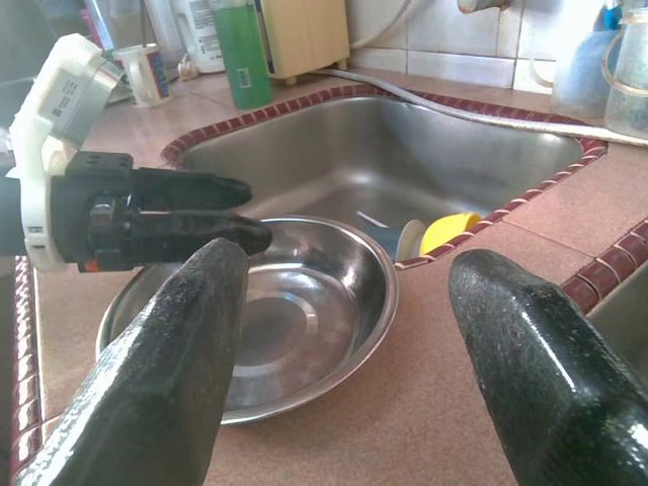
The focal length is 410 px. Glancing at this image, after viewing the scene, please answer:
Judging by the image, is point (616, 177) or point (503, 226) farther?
point (616, 177)

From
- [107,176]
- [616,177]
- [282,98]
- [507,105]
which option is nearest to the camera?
[107,176]

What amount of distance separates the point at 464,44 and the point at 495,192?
218 mm

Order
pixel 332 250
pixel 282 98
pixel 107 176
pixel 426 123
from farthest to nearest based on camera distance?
pixel 282 98
pixel 426 123
pixel 332 250
pixel 107 176

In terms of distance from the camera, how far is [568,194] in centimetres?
29.2

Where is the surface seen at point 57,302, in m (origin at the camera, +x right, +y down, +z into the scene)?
(-0.177, 0.043, 0.270)

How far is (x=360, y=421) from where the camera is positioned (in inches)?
6.65

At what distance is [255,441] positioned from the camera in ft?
0.551

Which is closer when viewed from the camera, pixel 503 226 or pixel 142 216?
pixel 142 216

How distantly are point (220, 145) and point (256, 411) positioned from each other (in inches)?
18.12

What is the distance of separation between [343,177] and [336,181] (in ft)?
0.045

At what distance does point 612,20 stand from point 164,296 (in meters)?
0.448

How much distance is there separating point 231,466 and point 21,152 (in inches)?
6.37

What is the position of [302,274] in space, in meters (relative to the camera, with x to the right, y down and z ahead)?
(-0.012, 0.023, 0.256)

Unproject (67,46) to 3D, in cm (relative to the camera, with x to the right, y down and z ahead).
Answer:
(-10.7, -8.1, 17.0)

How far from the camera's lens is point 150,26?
86.6cm

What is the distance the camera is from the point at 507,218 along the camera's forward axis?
279mm

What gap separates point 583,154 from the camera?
0.360m

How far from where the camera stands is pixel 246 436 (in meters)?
0.171

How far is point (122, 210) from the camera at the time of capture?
0.642ft

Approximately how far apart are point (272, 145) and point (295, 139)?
38 millimetres

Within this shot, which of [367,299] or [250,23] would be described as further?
[250,23]

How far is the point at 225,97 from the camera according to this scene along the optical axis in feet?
2.274
